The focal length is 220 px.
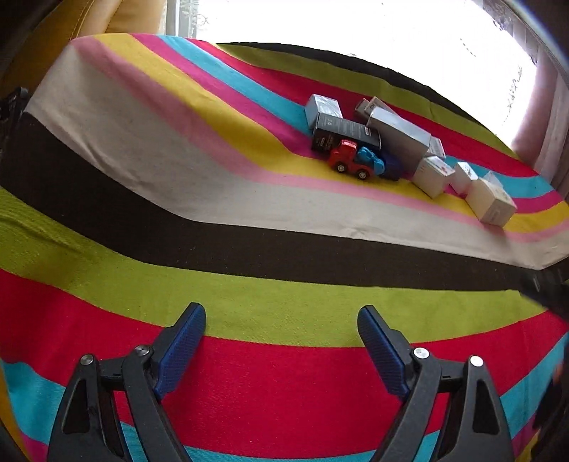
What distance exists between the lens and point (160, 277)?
0.11 metres

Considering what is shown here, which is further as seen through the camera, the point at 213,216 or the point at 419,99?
the point at 419,99

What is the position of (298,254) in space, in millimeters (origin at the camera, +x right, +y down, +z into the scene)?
(10, 7, 131)

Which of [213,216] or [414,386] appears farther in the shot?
[213,216]

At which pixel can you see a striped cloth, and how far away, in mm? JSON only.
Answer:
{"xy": [248, 231], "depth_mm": 139}

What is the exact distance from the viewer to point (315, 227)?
148mm

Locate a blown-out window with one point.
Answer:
[355,28]

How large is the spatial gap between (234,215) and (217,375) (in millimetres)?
101

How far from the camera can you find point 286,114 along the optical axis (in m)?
0.22

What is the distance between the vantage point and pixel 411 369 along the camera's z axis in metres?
0.06

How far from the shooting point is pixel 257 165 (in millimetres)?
184

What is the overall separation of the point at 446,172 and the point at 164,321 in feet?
0.96

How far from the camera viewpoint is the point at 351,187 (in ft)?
0.61

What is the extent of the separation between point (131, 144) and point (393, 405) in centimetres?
20.8

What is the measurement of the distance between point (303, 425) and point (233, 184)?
0.535 ft

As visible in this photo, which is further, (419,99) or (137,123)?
(419,99)

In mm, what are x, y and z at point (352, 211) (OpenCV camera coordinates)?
(55, -25, 165)

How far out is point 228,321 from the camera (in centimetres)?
10.1

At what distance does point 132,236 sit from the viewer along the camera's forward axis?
113mm
